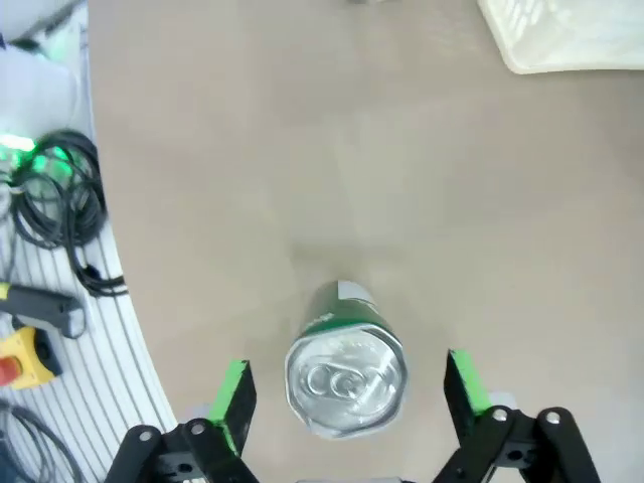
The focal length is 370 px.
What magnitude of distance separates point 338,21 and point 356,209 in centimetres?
14.5

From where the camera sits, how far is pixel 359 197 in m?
0.246

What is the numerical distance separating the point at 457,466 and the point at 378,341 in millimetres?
46

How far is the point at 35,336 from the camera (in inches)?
14.72

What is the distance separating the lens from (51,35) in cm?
35.6

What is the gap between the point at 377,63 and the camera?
0.778 feet

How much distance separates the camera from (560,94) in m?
0.225

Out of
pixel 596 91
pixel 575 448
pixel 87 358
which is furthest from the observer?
pixel 87 358

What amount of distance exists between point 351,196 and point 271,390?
0.154 m

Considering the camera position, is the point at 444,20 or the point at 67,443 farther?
the point at 67,443

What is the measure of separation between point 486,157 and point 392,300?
0.404 feet

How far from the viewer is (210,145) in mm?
252

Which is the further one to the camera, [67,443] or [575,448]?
[67,443]

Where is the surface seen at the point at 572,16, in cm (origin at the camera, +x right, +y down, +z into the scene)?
(23.5, -21.3, 21.6)

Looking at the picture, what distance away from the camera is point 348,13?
235 mm

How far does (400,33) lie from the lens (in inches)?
9.20

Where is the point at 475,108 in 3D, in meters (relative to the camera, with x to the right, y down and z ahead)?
(0.119, -0.105, 0.234)

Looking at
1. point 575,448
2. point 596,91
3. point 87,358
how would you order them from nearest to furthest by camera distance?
point 575,448 → point 596,91 → point 87,358

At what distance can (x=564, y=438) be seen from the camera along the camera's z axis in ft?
0.231

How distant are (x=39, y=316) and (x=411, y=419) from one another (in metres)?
0.423

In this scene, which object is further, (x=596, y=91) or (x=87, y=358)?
(x=87, y=358)

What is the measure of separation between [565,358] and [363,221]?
7.98 inches

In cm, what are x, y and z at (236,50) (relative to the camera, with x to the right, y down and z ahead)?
(-5.7, -15.2, 24.4)
